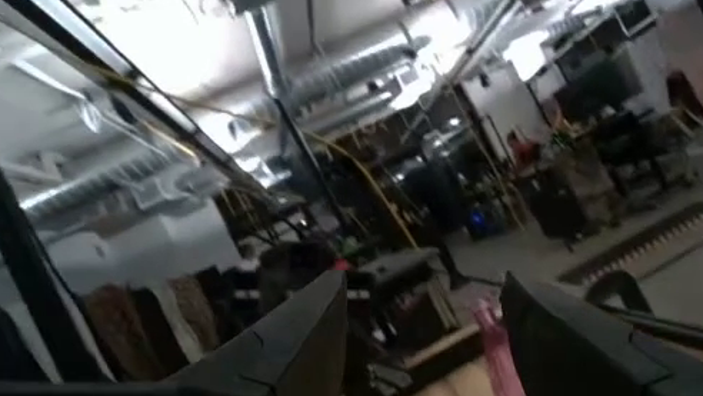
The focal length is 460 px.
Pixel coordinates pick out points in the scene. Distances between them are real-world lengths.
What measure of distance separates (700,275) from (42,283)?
3.076m

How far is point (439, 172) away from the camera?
5.446 m

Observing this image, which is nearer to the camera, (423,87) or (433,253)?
(433,253)

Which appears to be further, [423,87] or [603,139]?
[423,87]

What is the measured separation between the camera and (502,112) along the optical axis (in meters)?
5.252

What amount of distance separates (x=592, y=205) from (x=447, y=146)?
1719 mm

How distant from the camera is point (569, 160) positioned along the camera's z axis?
489.1 centimetres

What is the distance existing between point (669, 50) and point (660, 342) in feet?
18.957

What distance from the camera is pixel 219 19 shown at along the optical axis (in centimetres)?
344.8

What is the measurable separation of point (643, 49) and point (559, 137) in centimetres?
121.8

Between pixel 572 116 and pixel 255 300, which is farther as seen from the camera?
pixel 572 116

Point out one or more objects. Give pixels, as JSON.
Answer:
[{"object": "pink vase", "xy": [502, 365]}]

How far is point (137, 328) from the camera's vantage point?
15.567ft

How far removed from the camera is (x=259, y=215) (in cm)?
528.5

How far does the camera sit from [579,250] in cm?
406.5

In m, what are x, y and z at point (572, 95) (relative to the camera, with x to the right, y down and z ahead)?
(2.386, -1.112, 4.839)

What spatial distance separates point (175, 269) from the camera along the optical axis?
521.2cm

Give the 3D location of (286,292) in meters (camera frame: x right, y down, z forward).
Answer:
(-0.082, 0.121, 0.596)
